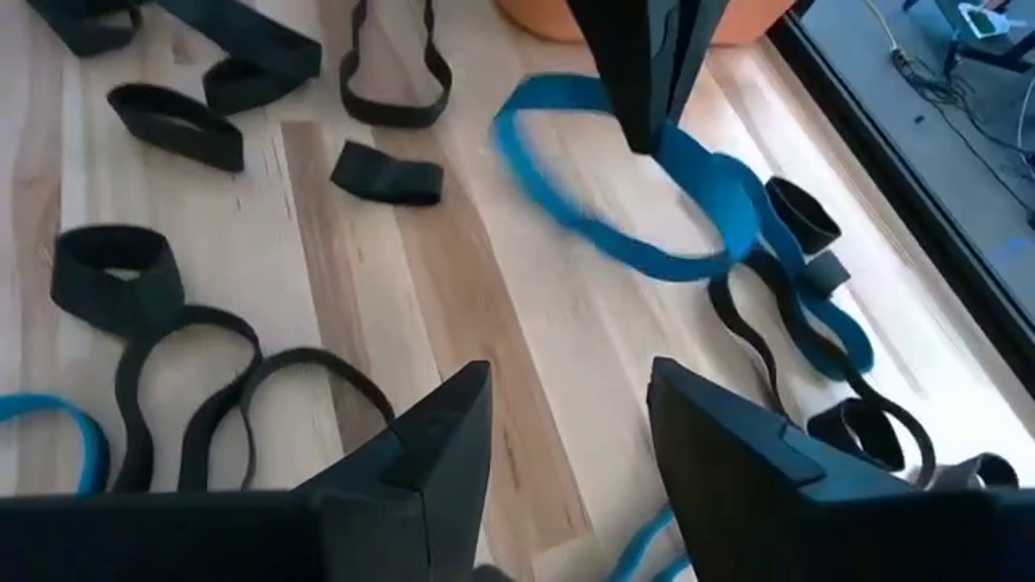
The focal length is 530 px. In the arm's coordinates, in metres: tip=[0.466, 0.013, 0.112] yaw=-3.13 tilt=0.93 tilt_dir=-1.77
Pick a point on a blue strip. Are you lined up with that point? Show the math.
Blue strip: at (20, 404)
Spot straight below the gripper: (474, 486)
Error right in the image ≈ -0.156 m
Error up in the image ≈ 0.016 m
Image right, in the arm's axes = (cos(yaw), sin(yaw)) = (cos(-3.13), sin(-3.13)) = (-1.000, -0.012)
Image up, in the arm's axes = (-sin(yaw), cos(yaw)) = (0.012, -1.000)
Move = error right × image right + error up × image up = -0.156 × (-1.000, -0.012) + 0.016 × (0.012, -1.000) = (0.156, -0.014) m
New position = tip + move = (0.466, 0.013) + (0.156, -0.014) = (0.622, -0.001) m
Distance to move = √(0.156² + (-0.014)²) = 0.157 m
Lined up (within 0.02 m)? 0.157 ≥ 0.02, so no
